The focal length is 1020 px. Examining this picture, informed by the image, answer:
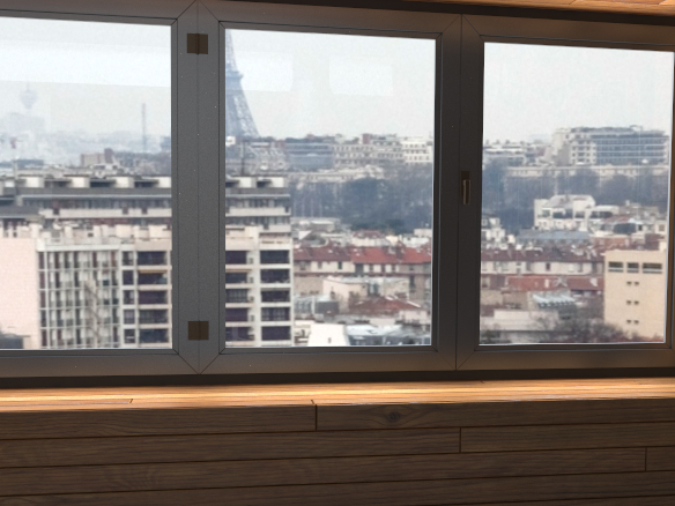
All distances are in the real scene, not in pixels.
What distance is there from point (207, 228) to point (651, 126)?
1759 millimetres

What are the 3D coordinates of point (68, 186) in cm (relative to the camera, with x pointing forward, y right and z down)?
(374, -94, -23)

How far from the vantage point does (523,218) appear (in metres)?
3.92

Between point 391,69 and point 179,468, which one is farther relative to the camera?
point 391,69

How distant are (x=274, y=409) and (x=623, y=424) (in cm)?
122

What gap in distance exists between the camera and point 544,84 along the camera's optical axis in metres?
3.91

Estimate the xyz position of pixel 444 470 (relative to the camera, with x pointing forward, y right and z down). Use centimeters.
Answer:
(343, 36, 74)

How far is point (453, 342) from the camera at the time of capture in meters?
3.89

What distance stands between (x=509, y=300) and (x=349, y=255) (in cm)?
65

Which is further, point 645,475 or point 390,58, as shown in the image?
point 390,58

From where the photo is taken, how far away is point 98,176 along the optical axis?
12.3 ft

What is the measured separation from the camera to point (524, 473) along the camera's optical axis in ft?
11.4

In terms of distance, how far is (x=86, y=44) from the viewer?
3.73 m

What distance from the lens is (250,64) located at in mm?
3794

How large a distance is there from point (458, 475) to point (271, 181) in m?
1.26

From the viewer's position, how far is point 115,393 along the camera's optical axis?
3.61 metres

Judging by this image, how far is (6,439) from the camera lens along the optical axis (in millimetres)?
3282

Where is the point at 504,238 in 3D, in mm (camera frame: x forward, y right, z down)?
(3916, 643, -56)

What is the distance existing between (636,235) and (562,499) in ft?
3.69

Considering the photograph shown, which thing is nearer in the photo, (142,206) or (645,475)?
(645,475)

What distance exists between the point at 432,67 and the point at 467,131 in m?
0.27
